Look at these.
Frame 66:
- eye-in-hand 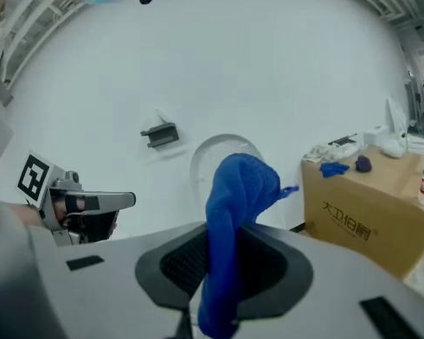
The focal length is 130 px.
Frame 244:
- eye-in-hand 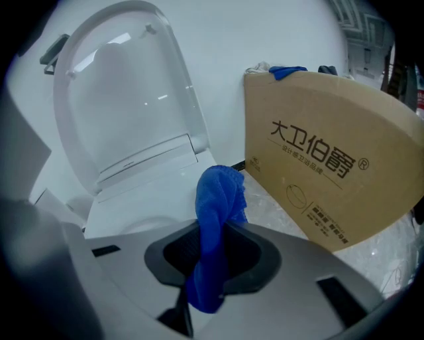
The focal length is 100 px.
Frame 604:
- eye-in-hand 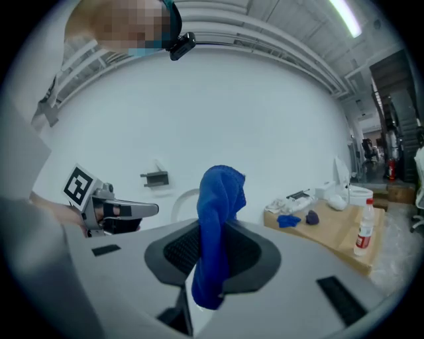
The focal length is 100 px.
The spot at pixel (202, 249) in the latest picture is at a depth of 9 cm.
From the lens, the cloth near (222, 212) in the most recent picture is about 10 cm away.
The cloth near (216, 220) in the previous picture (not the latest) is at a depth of 9 cm.
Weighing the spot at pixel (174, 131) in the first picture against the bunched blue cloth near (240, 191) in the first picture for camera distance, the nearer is the bunched blue cloth near (240, 191) in the first picture.
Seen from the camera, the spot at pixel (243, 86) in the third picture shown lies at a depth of 77 cm.
